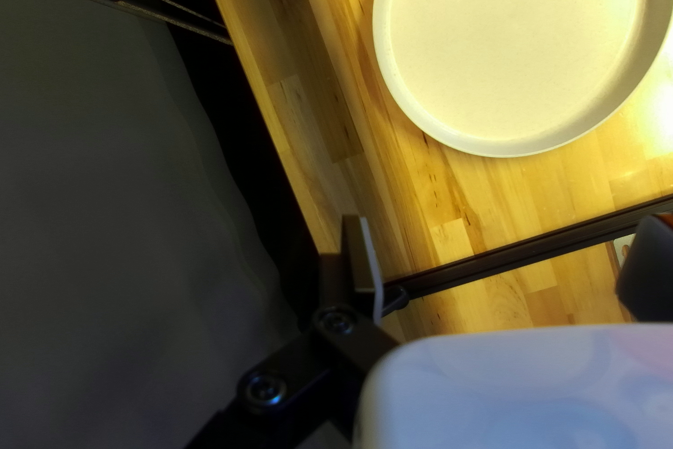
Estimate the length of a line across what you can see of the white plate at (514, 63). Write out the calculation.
True size ≈ 22.5 cm
Edges: (382, 72), (645, 72)
Size in the image = 645 − 382 = 263 px
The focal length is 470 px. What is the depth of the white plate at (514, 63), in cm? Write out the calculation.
Distance = focal length × true size / size in the image = 470 × 22.5 / 263 = 40.2 cm
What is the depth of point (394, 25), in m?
0.435
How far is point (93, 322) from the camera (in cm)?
38.5
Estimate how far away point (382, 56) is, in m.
0.436
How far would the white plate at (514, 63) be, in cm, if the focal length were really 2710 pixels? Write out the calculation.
Distance = focal length × true size / size in the image = 2710 × 22.5 / 263 = 231.8 cm
